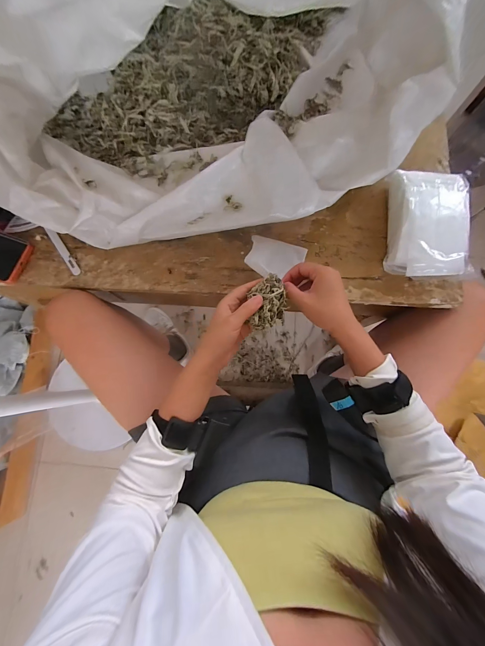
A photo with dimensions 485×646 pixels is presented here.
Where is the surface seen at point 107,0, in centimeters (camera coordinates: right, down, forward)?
(-14.5, -34.3, 28.6)

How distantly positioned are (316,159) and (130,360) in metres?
0.44

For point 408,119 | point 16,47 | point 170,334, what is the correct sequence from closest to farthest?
1. point 16,47
2. point 408,119
3. point 170,334

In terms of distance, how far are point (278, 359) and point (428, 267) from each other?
550 mm

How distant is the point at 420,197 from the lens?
1.359 feet

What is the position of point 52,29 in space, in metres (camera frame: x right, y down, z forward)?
(-0.212, -0.325, 0.296)

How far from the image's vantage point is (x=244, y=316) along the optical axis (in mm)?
331

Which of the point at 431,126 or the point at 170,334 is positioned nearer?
the point at 431,126

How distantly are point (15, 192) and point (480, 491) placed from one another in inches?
26.16

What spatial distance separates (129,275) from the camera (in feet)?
1.44

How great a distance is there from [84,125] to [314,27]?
48.3 cm

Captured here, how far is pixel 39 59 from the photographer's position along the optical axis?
1.036 feet

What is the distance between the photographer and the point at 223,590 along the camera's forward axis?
0.18 meters

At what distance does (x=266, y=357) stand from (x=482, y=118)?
1030 millimetres

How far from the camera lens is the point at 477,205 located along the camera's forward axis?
0.99 metres

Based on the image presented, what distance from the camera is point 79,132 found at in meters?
0.47

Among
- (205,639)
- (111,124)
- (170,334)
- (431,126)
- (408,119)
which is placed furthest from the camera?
(170,334)

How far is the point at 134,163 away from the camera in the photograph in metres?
0.46

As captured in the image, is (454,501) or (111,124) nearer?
(454,501)

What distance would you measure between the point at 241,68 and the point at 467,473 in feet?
2.16

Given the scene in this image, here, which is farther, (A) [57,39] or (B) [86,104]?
(B) [86,104]

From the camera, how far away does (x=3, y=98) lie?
1.153ft

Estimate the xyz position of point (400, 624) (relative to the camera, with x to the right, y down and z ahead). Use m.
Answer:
(0.088, 0.171, 0.145)
